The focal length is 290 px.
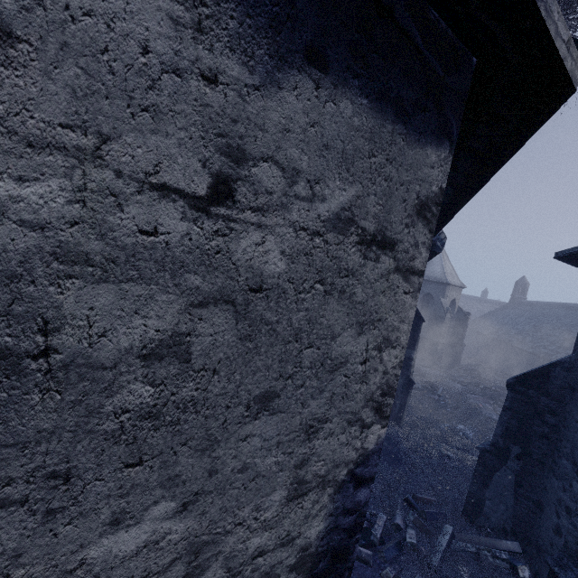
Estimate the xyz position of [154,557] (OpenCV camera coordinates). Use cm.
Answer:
(-69, 138, 149)

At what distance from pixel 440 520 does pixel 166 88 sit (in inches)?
378

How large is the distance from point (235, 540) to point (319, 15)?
2955 mm

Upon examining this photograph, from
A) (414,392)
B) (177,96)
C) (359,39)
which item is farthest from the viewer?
(414,392)

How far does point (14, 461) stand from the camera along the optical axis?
1.13 metres

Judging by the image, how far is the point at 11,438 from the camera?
111 cm

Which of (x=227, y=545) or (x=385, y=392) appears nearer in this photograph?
(x=227, y=545)

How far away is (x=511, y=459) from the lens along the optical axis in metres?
6.84

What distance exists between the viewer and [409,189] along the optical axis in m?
2.02

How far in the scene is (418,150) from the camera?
6.57ft

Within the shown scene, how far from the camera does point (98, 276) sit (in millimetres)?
1173

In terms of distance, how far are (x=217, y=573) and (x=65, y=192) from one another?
7.11ft

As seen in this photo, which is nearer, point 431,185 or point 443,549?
point 431,185

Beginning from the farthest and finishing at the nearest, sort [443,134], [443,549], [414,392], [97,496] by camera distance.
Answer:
[414,392]
[443,549]
[443,134]
[97,496]

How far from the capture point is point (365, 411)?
2156 millimetres

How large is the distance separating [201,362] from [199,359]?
0.02 metres

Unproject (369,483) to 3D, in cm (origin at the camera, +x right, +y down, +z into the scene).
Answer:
(65, 157, 233)

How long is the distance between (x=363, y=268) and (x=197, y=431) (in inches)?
53.9

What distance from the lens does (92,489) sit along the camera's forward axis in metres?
1.29

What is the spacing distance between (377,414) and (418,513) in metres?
6.94

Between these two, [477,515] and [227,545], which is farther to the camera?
[477,515]

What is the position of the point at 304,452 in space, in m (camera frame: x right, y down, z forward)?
(0.10, 1.08, 1.91)

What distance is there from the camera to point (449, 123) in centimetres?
212
